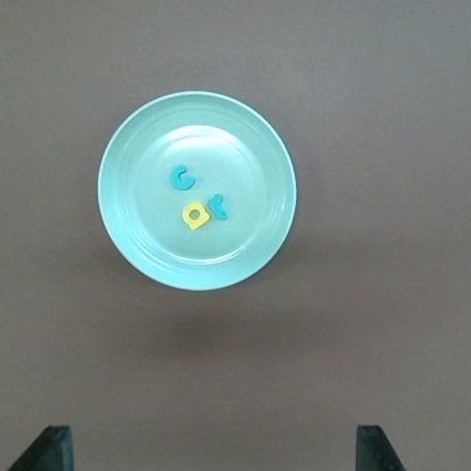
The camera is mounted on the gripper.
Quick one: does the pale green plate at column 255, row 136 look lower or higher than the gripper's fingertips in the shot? In the shot, the pale green plate at column 255, row 136 appears higher than the gripper's fingertips.
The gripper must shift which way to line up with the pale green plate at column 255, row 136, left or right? The answer is right.
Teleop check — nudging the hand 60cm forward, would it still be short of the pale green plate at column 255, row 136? No.
